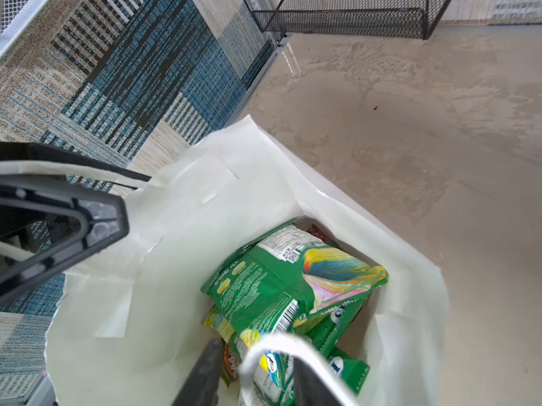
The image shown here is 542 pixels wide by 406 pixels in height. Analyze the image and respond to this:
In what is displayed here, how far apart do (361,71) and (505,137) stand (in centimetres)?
24.8

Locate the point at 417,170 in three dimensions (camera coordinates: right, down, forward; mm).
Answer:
(204, -43, 379)

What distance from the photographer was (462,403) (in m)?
0.27

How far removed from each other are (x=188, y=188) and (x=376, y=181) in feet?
1.01

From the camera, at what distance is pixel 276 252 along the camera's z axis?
224mm

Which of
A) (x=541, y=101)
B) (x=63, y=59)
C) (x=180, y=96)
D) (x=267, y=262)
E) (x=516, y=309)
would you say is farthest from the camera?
(x=180, y=96)

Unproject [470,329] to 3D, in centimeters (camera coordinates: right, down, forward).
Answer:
(21.2, 12.7, 28.7)

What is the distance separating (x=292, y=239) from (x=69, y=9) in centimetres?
48.7

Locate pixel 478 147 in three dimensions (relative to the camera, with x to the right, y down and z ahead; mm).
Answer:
(271, -68, 358)

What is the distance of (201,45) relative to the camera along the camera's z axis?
1.867 feet

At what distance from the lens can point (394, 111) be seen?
1.421ft

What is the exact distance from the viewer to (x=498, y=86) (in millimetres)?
380

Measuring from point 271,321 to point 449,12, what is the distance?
55.8 cm

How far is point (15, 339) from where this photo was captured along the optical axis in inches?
19.34

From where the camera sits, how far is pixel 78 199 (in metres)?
0.09

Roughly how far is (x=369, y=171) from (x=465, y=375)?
0.26 m

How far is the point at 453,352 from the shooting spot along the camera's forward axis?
0.28 metres

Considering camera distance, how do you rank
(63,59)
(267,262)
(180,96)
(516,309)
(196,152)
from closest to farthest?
(196,152) < (267,262) < (516,309) < (63,59) < (180,96)

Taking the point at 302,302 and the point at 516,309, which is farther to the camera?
the point at 516,309

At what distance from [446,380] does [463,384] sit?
0.046 ft

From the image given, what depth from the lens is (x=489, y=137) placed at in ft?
1.17

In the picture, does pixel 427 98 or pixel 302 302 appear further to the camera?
pixel 427 98
